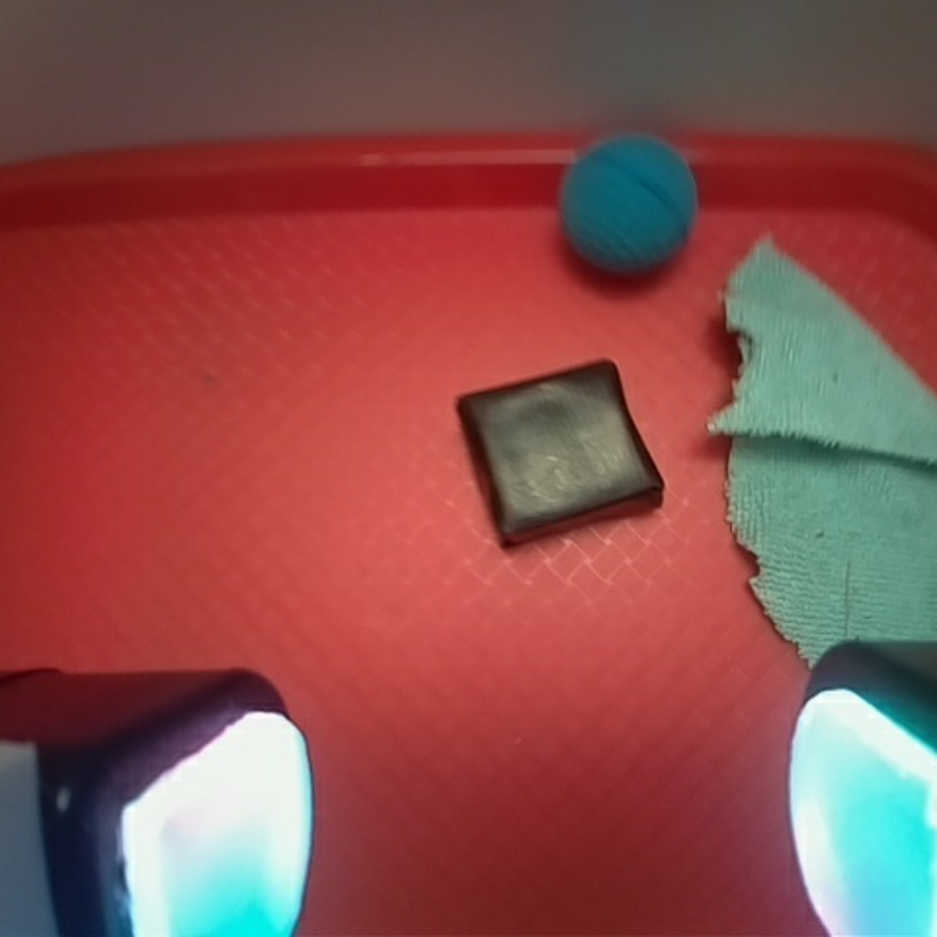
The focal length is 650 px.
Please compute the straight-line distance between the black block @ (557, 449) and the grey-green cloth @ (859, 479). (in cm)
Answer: About 9.3cm.
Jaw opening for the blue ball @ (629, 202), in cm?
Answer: Maybe 4.2cm.
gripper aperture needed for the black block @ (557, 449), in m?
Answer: I'd say 0.045m.
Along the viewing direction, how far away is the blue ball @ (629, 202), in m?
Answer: The camera is 0.191m from the blue ball @ (629, 202).
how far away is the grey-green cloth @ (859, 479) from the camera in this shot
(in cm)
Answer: About 19.2cm from the camera.
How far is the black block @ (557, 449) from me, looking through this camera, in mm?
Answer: It's roughly 183mm from the lens.
